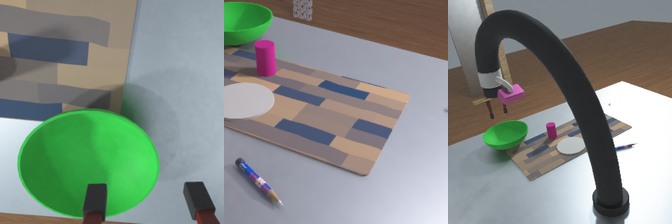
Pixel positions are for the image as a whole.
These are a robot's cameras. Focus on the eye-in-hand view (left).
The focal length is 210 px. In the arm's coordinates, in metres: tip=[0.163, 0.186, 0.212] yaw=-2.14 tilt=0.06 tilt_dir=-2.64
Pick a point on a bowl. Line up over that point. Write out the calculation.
Bowl: pixel (87, 160)
Spot straight below the gripper: (124, 80)
Offset right in the picture ≈ -0.054 m
Offset up in the picture ≈ -0.115 m
Picture right, in the arm's axes = (cos(yaw), sin(yaw)) = (cos(-2.14), sin(-2.14)) = (-0.539, -0.842)
Picture up, in the arm's axes = (-sin(yaw), cos(yaw)) = (0.842, -0.539)
Move = offset right · picture right + offset up · picture up = -0.054 · (-0.539, -0.842) + (-0.115) · (0.842, -0.539) = (-0.068, 0.107) m
Target = tip + move = (0.163, 0.186) + (-0.068, 0.107) = (0.095, 0.293) m
Distance to move = √((-0.068)² + 0.107²) = 0.127 m
Lined up already (within 0.02 m)? 0.127 ≥ 0.02, so no
